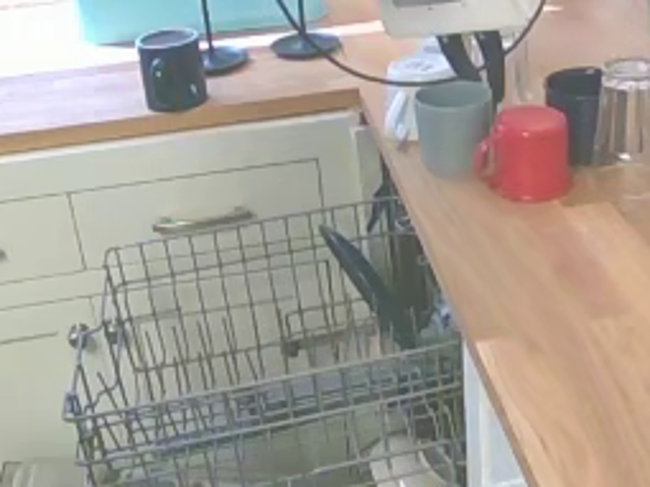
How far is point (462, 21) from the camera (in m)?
1.10
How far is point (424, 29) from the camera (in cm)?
113.8
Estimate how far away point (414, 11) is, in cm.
113.0
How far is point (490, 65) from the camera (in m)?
1.13
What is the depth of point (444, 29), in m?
1.12
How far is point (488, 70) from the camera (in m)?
1.14
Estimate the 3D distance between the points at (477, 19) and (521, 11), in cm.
5.7
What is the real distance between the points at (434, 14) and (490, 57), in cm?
8.0
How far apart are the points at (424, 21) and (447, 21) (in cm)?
3.1
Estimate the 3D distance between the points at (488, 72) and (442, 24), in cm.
7.7
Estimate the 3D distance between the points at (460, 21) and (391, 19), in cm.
9.2
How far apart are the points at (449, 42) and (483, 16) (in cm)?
6.9
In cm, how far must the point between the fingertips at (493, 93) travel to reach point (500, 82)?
2.2
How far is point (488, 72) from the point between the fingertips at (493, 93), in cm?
3.9
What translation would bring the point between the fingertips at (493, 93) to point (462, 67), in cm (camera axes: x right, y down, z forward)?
-3.6, -2.9, -1.7
